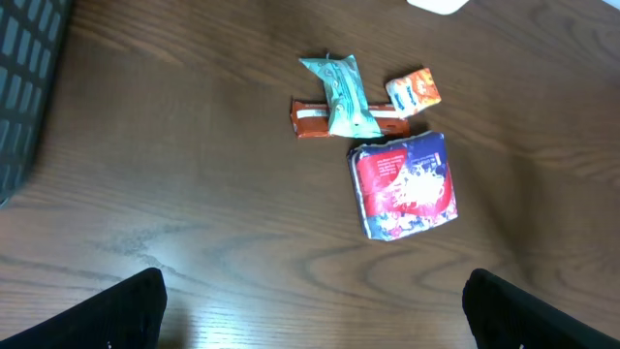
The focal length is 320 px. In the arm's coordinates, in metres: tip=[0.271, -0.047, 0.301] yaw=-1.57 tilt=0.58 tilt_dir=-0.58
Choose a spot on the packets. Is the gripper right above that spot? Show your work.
Packets: at (402, 185)
Going straight down, the gripper lands at: (224, 206)
Error right in the image ≈ 0.214 m
Error up in the image ≈ 0.029 m
Image right, in the arm's axes = (cos(yaw), sin(yaw)) = (cos(-1.57), sin(-1.57)) = (0.001, -1.000)
Image up, in the arm's axes = (-sin(yaw), cos(yaw)) = (1.000, 0.001)
Move = error right × image right + error up × image up = 0.214 × (0.001, -1.000) + 0.029 × (1.000, 0.001) = (0.029, -0.214) m
New position = tip + move = (0.271, -0.047) + (0.029, -0.214) = (0.300, -0.261) m
Distance to move = √(0.029² + (-0.214)²) = 0.216 m
Lined up (within 0.02 m)? 0.216 ≥ 0.02, so no
